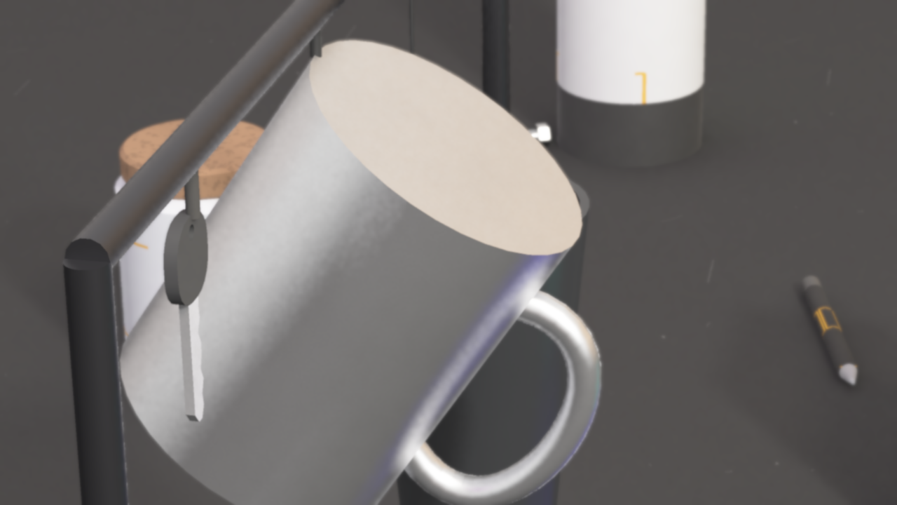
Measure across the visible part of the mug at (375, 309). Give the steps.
Actual size ≈ 12.5 cm
Opposite edges: (215, 203), (579, 446)
Apparent size = √((579 - 215)² + (446 - 203)²) = 438 px
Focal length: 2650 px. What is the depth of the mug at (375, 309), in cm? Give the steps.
Distance = focal length × actual size / apparent size = 2650 × 12.5 / 438 = 75.6 cm
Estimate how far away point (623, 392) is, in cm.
129.4
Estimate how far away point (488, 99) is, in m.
0.772
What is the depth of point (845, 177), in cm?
155.5
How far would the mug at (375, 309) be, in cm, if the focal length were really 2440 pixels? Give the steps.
Distance = focal length × actual size / apparent size = 2440 × 12.5 / 438 = 69.6 cm
